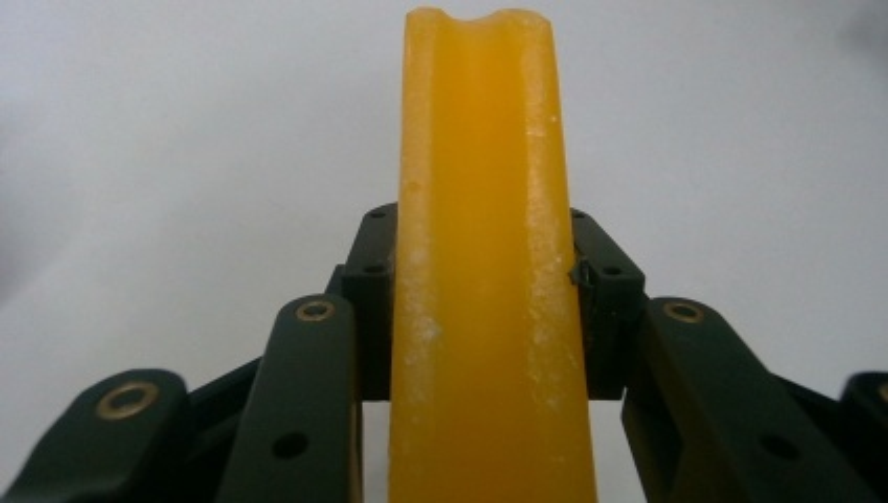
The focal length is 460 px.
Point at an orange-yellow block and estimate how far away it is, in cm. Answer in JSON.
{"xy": [491, 443], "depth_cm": 7.0}
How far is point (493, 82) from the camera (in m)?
0.10
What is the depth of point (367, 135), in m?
0.20
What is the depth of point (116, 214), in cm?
18.2
